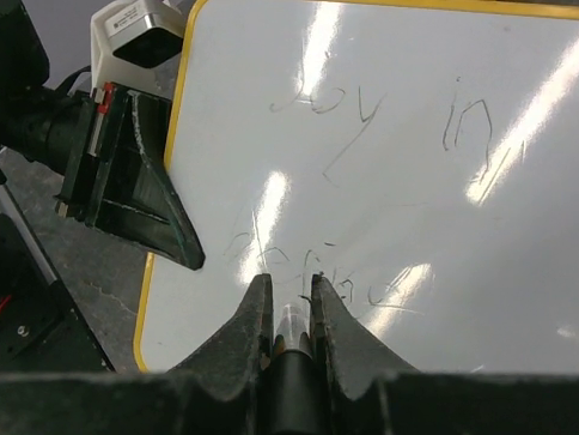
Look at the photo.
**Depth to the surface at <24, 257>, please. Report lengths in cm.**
50.6 centimetres.

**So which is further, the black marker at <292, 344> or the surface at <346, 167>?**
The surface at <346, 167>.

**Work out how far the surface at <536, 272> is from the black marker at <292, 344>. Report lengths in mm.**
161 millimetres.

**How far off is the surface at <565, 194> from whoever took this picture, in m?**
0.213 metres.

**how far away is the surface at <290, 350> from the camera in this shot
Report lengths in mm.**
106 millimetres.

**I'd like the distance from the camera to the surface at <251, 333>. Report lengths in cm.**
9.9 centimetres.

